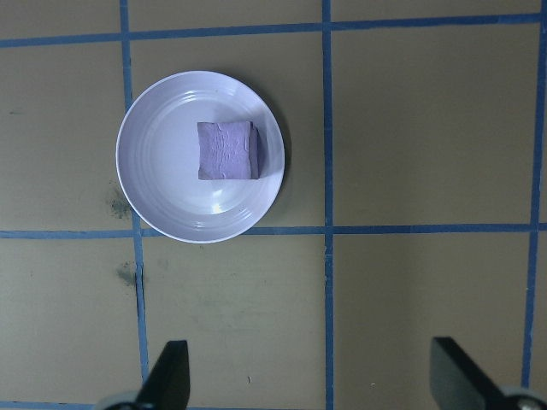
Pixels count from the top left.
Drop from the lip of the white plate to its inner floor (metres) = 0.02 m
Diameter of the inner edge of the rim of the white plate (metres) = 0.19 m
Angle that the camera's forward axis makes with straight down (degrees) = 8°
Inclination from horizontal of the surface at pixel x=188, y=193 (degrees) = 1°
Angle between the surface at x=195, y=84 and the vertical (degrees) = 52°
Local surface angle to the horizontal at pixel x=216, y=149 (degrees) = 3°
